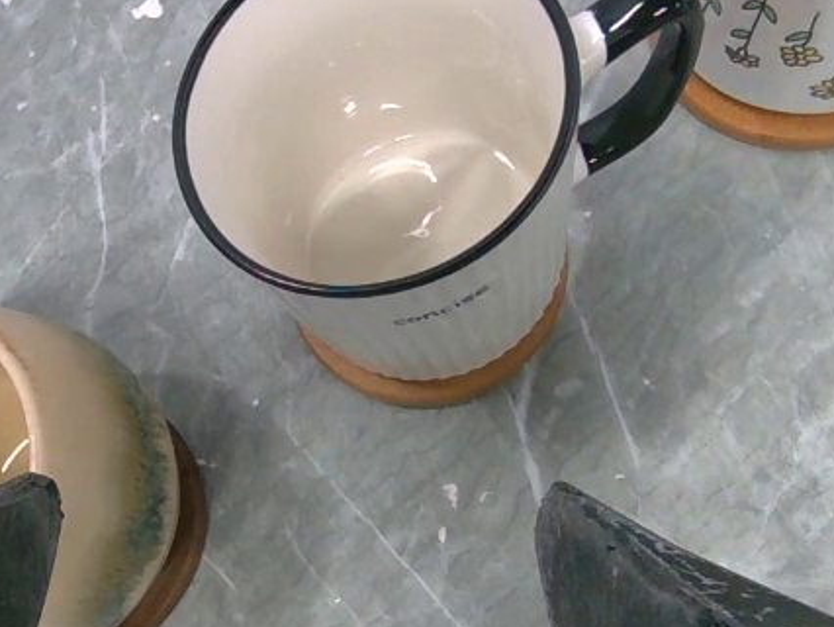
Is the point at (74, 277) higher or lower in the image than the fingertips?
Higher
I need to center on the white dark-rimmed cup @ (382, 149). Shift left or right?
Right
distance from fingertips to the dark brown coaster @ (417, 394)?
4.7 in
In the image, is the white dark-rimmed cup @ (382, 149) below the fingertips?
No
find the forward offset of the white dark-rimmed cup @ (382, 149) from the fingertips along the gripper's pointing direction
4.9 in
